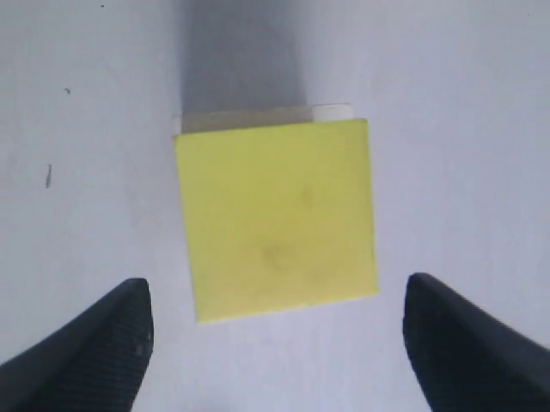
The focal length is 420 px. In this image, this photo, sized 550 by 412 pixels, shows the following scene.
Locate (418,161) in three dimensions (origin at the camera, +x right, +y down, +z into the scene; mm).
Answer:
(99, -19, 290)

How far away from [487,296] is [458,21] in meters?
0.194

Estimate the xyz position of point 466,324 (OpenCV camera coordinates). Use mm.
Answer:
(40, 28, 88)

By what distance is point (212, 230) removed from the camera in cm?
12.9

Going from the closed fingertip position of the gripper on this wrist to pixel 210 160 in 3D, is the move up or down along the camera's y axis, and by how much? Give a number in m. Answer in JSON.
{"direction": "up", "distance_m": 0.042}

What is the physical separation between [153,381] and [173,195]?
0.121 meters

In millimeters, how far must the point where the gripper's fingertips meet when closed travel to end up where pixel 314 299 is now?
21

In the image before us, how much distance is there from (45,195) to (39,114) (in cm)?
4.7

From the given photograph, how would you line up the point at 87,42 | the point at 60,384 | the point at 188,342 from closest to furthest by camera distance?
the point at 60,384 < the point at 87,42 < the point at 188,342

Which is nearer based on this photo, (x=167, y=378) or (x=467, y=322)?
(x=467, y=322)

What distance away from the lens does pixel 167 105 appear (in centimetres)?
25.9

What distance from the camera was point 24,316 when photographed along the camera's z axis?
0.845 feet

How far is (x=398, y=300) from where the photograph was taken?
0.298 meters

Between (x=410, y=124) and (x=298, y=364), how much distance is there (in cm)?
18.0

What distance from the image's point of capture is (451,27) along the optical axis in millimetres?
284

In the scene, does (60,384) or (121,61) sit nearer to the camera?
(60,384)

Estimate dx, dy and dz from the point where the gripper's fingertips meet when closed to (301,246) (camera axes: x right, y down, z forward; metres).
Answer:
(0.007, -0.015, 0.014)

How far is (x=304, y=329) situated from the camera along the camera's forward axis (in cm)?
28.9

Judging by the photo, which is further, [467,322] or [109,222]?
[109,222]

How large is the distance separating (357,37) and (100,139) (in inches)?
6.80

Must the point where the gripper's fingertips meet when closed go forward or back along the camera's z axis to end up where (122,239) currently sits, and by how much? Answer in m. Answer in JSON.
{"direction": "forward", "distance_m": 0.143}

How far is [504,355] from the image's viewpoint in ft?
0.251

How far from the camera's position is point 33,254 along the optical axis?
10.04 inches

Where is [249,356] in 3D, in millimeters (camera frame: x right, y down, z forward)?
(-16, 112, 284)

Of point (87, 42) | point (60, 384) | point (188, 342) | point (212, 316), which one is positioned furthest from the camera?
point (188, 342)

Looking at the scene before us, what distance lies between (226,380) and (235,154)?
0.209 metres

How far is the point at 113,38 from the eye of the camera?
25.1 cm
